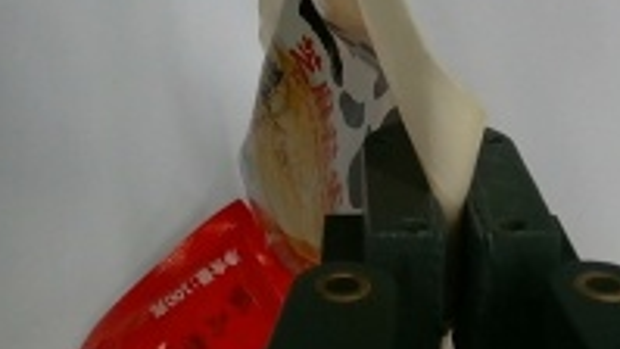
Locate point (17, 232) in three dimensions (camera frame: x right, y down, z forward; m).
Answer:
(-0.109, 0.021, 0.266)

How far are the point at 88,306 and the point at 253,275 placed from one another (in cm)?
6.2

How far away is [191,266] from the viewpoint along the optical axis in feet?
0.853

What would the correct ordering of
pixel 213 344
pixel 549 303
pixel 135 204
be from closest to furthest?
pixel 549 303 → pixel 213 344 → pixel 135 204

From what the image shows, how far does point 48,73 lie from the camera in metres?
0.275

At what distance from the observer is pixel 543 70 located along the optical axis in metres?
0.310

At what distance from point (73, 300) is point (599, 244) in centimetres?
22.4

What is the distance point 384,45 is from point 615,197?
0.258 metres

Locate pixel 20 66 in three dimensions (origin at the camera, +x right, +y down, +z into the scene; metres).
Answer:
(-0.113, -0.043, 0.274)

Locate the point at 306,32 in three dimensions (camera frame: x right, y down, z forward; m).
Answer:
(0.000, -0.026, 0.125)

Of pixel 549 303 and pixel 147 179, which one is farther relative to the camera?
pixel 147 179

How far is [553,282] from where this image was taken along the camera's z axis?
71mm

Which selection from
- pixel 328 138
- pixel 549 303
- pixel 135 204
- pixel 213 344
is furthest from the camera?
pixel 135 204

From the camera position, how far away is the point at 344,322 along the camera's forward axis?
0.068 meters

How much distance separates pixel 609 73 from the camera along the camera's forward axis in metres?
0.315

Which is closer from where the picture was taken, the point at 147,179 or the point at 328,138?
the point at 328,138

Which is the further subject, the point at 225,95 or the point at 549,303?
the point at 225,95

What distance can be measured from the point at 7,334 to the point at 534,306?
231 millimetres

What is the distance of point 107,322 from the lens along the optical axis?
261 millimetres

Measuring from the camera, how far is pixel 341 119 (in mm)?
124

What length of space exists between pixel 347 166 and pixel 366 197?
3.8 centimetres

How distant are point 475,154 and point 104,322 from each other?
0.672 feet

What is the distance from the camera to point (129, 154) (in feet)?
0.906
